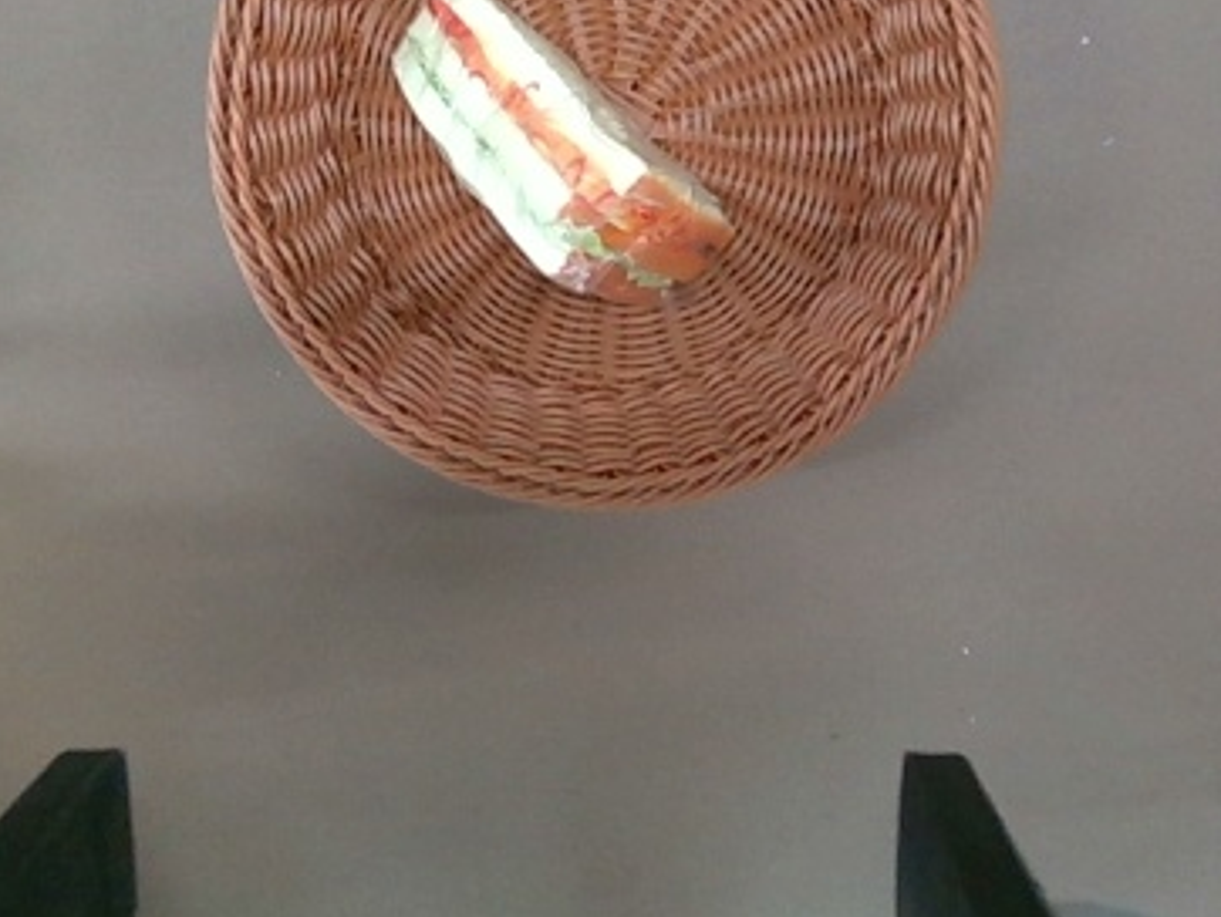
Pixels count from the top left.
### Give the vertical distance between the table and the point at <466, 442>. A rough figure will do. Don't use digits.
five centimetres

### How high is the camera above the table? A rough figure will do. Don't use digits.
fifty-four centimetres

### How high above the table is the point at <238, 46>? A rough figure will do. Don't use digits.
five centimetres

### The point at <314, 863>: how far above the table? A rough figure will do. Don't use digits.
zero centimetres

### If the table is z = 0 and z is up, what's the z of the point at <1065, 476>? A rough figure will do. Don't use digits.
zero centimetres

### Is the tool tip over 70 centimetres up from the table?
no

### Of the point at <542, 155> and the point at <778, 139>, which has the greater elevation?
the point at <542, 155>

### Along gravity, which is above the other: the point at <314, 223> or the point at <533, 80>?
the point at <533, 80>

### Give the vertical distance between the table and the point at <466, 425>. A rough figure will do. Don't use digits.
four centimetres

